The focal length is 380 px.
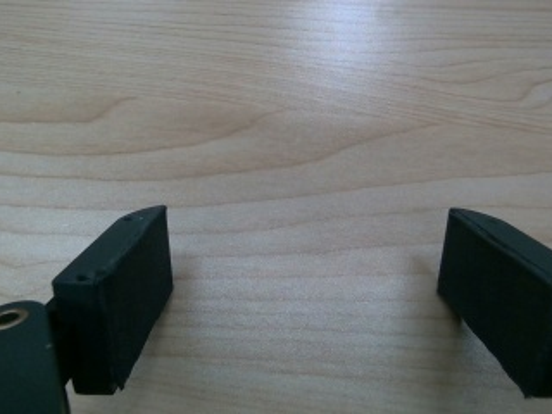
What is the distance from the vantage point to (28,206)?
0.381 ft

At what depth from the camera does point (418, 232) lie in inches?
4.46

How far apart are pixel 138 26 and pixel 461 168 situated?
139 mm

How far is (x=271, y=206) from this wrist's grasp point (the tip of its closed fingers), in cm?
1.3

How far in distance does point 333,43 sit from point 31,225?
0.128 m

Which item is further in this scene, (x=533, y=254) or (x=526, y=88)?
(x=526, y=88)

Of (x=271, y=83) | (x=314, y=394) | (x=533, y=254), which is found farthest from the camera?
(x=271, y=83)

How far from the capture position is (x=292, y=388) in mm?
93

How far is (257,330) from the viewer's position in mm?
99

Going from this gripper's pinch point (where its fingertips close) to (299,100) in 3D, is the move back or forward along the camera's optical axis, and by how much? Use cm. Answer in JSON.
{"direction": "forward", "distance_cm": 2.6}

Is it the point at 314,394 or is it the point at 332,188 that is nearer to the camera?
the point at 314,394

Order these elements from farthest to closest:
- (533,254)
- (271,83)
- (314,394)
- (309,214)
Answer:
(271,83)
(309,214)
(314,394)
(533,254)

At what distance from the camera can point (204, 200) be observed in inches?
4.63

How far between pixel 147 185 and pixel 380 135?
80mm

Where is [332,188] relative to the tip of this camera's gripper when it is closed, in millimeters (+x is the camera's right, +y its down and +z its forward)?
(9, -12, 8)

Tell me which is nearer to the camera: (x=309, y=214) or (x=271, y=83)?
(x=309, y=214)

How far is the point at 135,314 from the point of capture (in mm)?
72

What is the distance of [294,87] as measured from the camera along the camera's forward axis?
0.141 metres

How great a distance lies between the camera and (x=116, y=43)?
5.98 inches

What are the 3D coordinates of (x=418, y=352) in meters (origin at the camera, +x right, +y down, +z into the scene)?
(0.037, 0.038, 0.097)

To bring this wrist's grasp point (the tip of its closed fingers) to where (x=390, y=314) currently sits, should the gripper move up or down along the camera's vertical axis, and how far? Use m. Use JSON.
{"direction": "down", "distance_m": 0.023}

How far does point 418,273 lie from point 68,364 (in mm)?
88

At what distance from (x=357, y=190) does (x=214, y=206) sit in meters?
0.046

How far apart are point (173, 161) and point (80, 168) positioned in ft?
0.100

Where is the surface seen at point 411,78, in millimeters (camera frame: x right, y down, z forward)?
(52, -50, 144)

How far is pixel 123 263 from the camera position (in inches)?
2.65

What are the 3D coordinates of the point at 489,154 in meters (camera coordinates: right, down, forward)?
(0.073, -0.018, 0.128)
